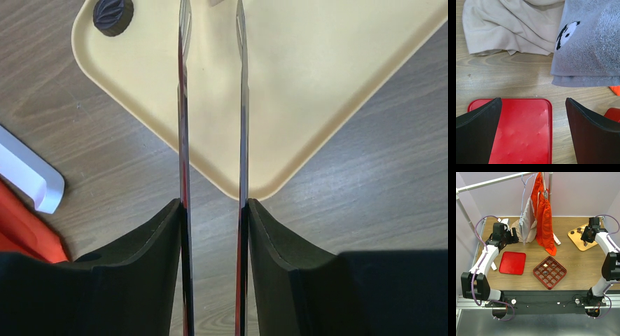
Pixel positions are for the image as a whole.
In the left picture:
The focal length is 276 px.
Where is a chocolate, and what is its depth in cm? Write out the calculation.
Location: (113, 14)
Endpoints: (93, 18), (131, 18)
Size in pixels = 131 - 93 = 38 px
Real size: about 3.0 cm
Depth = focal length * real size / size in pixels = 276 * 3.0 / 38 = 21.8 cm
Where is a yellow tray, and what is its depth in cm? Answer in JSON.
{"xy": [315, 84], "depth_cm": 22.2}
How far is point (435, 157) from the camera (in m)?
0.23
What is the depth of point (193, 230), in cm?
27.2
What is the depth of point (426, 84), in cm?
21.4
